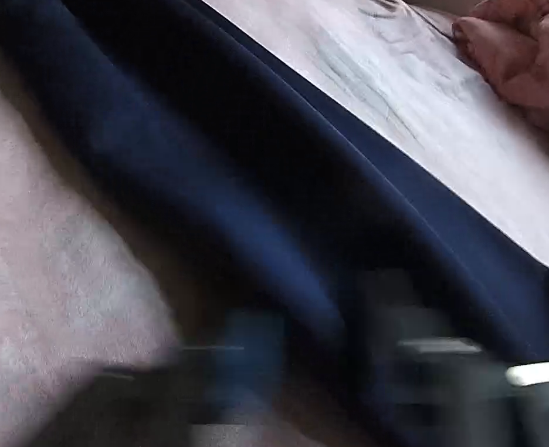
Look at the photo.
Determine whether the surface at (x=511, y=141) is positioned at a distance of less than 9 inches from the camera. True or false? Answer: False
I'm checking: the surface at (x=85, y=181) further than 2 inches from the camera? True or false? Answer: True
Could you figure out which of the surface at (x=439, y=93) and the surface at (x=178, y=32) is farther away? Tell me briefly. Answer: Probably the surface at (x=439, y=93).
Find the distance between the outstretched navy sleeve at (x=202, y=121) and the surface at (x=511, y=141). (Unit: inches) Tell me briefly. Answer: Roughly 14.7 inches in a straight line.
